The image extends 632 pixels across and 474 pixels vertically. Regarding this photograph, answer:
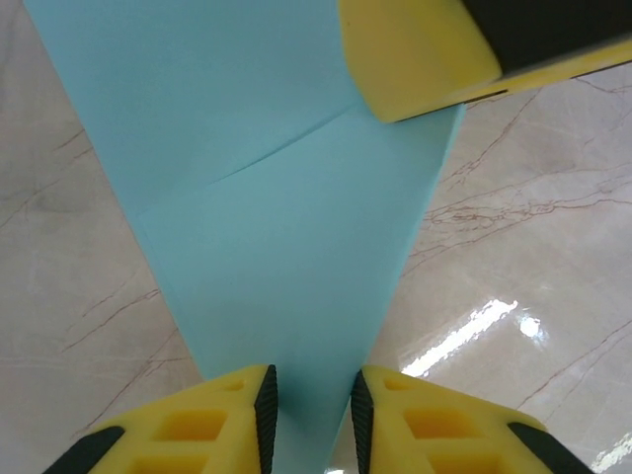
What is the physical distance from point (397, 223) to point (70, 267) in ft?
0.271

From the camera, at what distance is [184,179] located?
9.6 centimetres

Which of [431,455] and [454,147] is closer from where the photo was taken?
[431,455]

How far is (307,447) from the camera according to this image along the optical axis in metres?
0.099

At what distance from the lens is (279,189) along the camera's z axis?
9.8 cm

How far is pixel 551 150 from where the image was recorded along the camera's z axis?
4.16 inches

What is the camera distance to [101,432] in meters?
0.061

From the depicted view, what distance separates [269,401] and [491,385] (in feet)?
0.203

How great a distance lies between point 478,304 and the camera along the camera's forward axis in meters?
0.104

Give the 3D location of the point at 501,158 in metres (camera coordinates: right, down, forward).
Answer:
(0.052, -0.022, 0.104)

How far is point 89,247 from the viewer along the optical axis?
9.5 cm

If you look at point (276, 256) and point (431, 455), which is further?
point (276, 256)

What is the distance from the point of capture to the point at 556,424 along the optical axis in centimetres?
10.6

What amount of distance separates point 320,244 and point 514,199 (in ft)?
0.179

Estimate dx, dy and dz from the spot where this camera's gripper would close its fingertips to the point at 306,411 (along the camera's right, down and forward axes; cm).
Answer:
(-0.2, 0.9, 0.7)

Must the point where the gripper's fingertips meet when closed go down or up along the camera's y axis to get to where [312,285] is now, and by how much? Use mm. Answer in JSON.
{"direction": "up", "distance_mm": 23}

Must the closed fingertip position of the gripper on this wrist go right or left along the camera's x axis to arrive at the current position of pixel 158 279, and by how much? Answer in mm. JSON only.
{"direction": "left", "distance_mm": 39}

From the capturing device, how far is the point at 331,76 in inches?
3.92

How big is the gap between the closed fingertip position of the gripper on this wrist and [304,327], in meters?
0.014

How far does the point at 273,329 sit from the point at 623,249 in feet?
0.328

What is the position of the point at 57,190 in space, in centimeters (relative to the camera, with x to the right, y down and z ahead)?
(-6.2, -1.2, 9.4)

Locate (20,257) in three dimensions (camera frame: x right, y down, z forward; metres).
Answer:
(-0.070, 0.005, 0.093)

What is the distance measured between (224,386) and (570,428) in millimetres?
97

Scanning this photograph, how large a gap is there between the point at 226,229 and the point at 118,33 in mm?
55

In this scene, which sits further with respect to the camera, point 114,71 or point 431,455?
point 114,71
